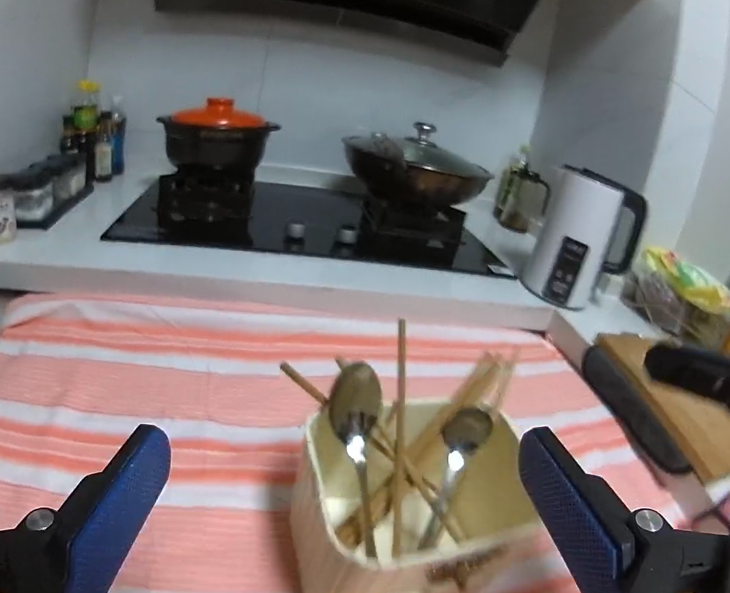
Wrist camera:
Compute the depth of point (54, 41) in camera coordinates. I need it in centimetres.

approx. 59.4 centimetres

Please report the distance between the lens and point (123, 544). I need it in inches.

approx. 2.9 inches

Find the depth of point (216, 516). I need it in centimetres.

approx. 30.9 centimetres

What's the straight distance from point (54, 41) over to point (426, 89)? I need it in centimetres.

approx. 94.1 centimetres

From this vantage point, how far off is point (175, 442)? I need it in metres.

approx. 0.365 metres

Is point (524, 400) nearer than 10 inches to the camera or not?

no

